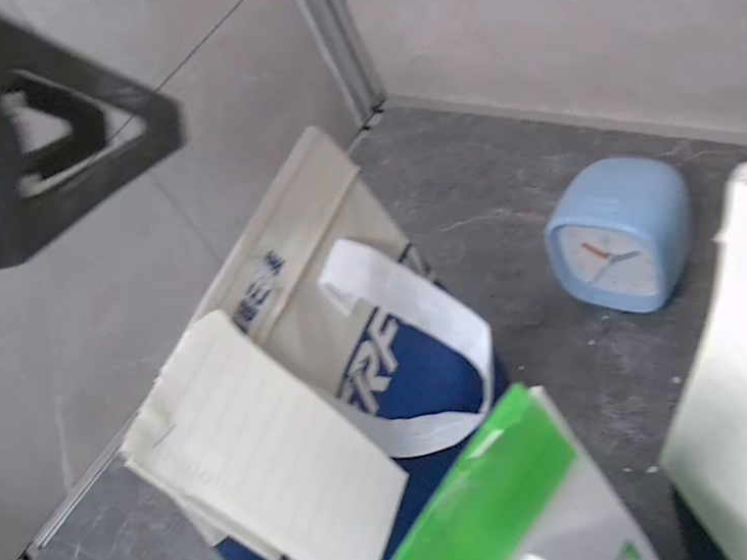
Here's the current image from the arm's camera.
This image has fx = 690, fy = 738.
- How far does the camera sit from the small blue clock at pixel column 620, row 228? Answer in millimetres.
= 473
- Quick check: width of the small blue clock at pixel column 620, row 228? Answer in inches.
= 3.9
